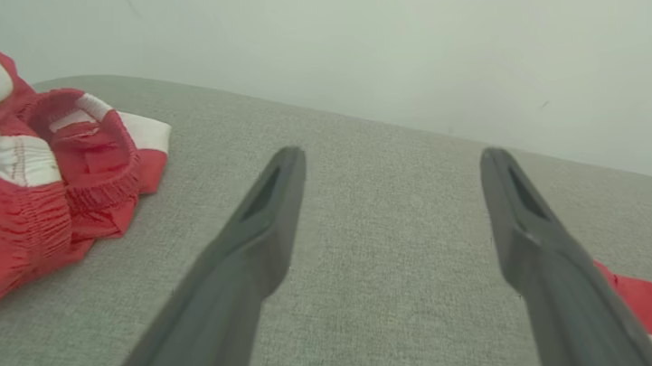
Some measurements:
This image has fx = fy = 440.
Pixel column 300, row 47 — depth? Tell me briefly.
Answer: Maybe 58cm.
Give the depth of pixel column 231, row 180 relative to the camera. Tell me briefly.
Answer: Roughly 32cm.
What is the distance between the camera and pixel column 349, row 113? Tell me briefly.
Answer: 63cm or so.
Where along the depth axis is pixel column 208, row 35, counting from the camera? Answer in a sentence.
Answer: It's about 59cm away.
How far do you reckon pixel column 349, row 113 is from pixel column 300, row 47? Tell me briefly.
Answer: approx 12cm
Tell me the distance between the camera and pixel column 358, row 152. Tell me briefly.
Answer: Roughly 38cm from the viewpoint.
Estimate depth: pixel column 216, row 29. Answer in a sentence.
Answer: The depth is 58cm.
